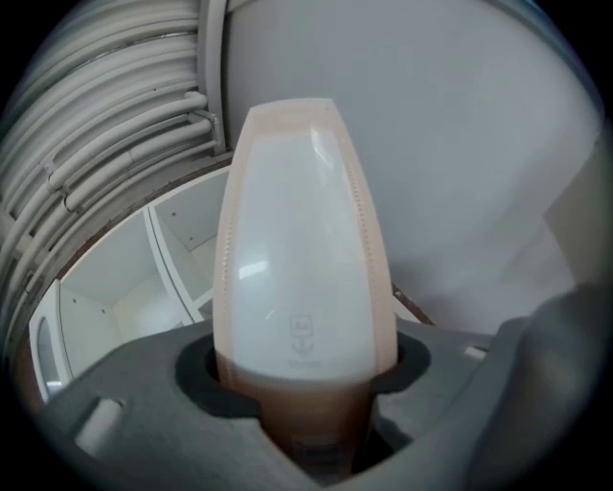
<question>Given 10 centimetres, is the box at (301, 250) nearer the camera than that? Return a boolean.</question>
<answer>true</answer>
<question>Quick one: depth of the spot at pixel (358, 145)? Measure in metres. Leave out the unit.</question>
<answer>0.42</answer>
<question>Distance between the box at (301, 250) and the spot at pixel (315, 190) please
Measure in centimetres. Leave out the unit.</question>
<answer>4</answer>
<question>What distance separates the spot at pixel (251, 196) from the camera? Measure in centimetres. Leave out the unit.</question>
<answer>8</answer>
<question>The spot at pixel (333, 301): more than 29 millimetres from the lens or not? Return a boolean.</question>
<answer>true</answer>
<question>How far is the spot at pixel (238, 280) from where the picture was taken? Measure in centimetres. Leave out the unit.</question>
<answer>7</answer>
